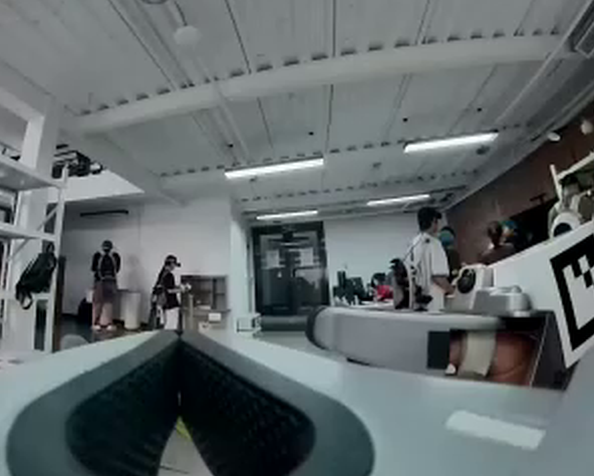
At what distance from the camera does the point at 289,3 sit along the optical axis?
1.685 metres

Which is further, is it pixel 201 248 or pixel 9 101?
pixel 201 248

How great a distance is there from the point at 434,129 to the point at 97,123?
406.0cm

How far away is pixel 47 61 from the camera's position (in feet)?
5.057

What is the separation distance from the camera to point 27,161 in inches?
71.47

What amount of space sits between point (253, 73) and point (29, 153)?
2.121 meters

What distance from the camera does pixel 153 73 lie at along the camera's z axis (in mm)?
2055

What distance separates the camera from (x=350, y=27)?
6.584 ft

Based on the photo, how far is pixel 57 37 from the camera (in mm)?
1361

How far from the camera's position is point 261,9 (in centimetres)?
168.6

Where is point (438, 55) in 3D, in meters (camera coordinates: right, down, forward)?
(1.258, -1.387, 2.327)

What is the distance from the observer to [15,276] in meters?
1.693

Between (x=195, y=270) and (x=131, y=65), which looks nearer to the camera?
(x=131, y=65)

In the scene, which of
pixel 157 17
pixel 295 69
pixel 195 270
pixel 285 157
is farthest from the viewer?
pixel 195 270

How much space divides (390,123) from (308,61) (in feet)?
5.492

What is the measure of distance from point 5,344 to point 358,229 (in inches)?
254.80

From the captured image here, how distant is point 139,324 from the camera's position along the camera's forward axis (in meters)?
5.158

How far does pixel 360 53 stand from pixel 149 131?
231.8 centimetres

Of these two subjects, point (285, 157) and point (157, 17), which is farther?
point (285, 157)

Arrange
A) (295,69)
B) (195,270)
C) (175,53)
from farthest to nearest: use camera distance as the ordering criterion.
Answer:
1. (195,270)
2. (295,69)
3. (175,53)

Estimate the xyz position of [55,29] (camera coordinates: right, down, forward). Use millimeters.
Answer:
(-1520, -1419, 1289)

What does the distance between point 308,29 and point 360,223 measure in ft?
17.386

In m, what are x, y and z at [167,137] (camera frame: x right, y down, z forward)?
(-1.462, -1.177, 3.216)
